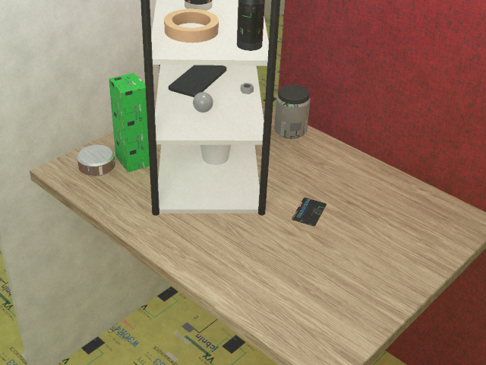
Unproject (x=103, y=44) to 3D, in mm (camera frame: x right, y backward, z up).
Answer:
(-375, -1866, 371)

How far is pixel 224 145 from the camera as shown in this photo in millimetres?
1588

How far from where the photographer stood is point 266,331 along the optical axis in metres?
1.24

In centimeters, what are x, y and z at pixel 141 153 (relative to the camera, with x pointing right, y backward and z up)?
(-23.3, -159.3, 6.5)

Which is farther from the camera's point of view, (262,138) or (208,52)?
(262,138)

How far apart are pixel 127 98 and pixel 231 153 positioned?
0.991 feet

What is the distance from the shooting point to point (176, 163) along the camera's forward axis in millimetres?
1622

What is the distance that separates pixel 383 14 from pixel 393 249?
0.72m

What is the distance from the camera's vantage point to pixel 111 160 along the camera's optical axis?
62.45 inches

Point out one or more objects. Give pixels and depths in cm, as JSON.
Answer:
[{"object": "jar", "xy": [291, 111], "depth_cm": 168.9}, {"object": "phone", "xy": [197, 79], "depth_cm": 156.7}]

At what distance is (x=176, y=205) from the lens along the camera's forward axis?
1.49 metres

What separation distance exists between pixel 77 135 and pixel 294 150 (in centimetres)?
63.7

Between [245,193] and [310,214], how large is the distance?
153mm

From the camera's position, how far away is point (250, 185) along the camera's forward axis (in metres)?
1.56

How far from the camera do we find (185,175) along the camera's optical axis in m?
1.58

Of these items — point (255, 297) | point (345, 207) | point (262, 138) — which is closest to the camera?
point (255, 297)

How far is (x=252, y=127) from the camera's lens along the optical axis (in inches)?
56.22
